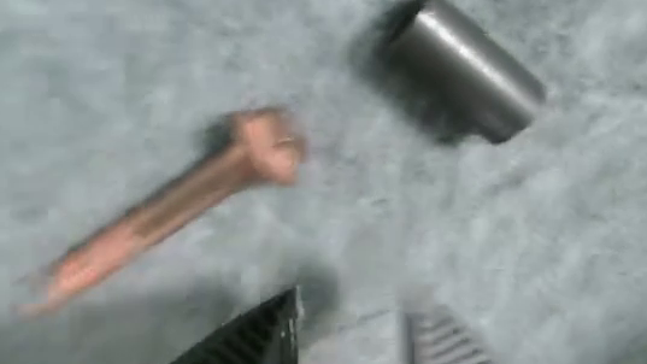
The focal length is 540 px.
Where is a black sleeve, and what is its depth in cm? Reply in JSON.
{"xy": [463, 65], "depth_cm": 11.4}
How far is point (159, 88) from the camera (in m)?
0.118
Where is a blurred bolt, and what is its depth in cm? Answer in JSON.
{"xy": [163, 209], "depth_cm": 12.8}
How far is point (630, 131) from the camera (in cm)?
13.4
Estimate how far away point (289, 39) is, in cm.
11.6
